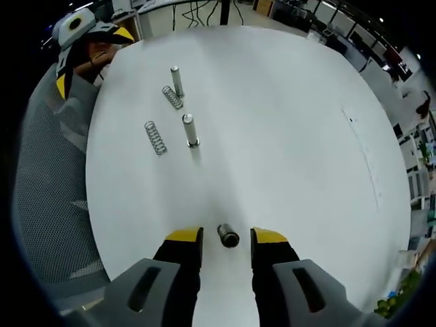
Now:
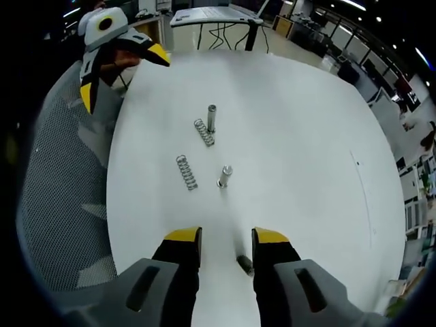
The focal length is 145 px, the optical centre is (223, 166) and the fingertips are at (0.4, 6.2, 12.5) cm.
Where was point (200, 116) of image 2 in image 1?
[170, 84]
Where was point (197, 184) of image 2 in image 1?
[167, 148]
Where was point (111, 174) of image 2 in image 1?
[89, 159]
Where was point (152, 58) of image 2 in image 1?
[118, 40]
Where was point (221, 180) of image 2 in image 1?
[190, 140]
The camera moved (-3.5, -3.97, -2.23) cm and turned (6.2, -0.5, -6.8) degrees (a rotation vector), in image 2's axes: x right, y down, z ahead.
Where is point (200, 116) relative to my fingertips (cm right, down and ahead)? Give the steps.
Match in image 1: (170, 84)
Lens distortion: too large to triangulate
Estimated depth ≈ 26.0 cm
Right of the camera ≈ -4.4 cm
Down from the camera ≈ -9.6 cm
From the fingertips = (right, down, depth) − fingertips = (-4.4, -9.6, 26.0) − (0.4, 6.2, 12.5) = (-4.8, -15.8, 13.5) cm
Between the fingers? no
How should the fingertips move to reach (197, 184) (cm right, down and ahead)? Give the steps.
Match in image 1: (167, 148)
Lens distortion: too large to triangulate
Estimated depth ≈ 21.1 cm
Right of the camera = (x − centre x) × depth ÷ focal length = (197 − 223) × 21.1 ÷ 145 = -3.8 cm
Down from the camera = (y − centre y) × depth ÷ focal length = (184 − 166) × 21.1 ÷ 145 = 2.6 cm
From the fingertips = (right, down, depth) − fingertips = (-3.8, 2.6, 21.1) − (0.4, 6.2, 12.5) = (-4.2, -3.6, 8.6) cm
Between the fingers? no
